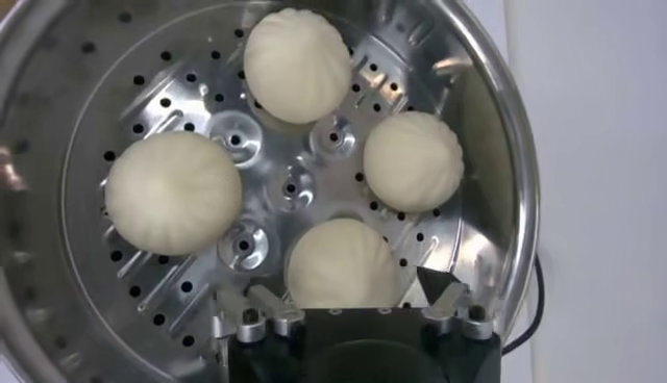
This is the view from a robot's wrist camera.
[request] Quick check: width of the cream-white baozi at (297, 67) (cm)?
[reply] 7.3
